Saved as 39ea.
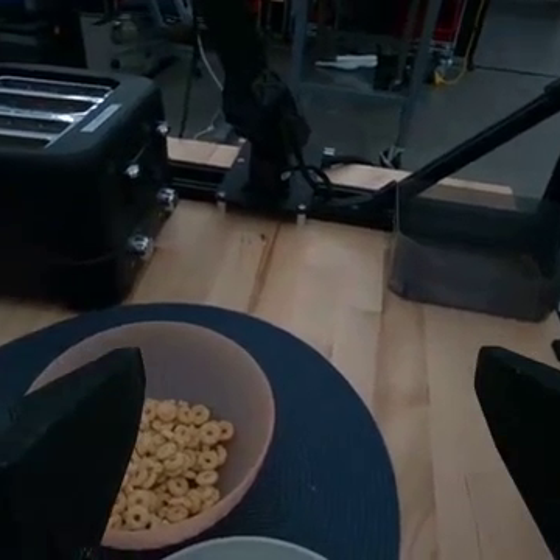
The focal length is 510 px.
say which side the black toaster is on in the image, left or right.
left
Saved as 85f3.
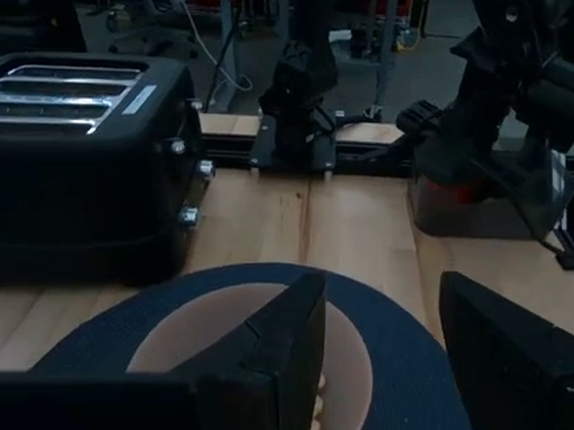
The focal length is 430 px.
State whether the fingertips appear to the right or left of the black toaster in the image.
right
